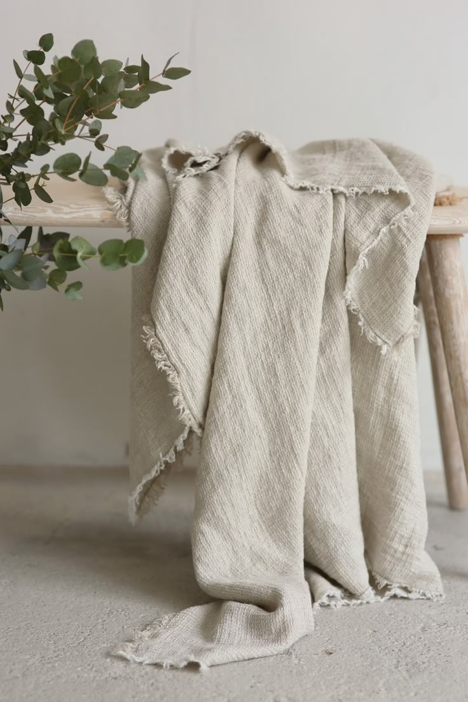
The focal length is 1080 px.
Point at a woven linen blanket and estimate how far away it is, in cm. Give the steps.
Location: (280, 380)
Edges: (280, 144), (280, 650)
Size in the image = 650 − 144 = 506 px
Physical size ≈ 56.0 cm
Distance from the camera = focal length × physical size ÷ size in the image = 1080 × 56.0 ÷ 506 = 119.5 cm
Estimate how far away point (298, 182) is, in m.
1.227
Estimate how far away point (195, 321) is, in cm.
118.6
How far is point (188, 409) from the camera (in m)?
1.187
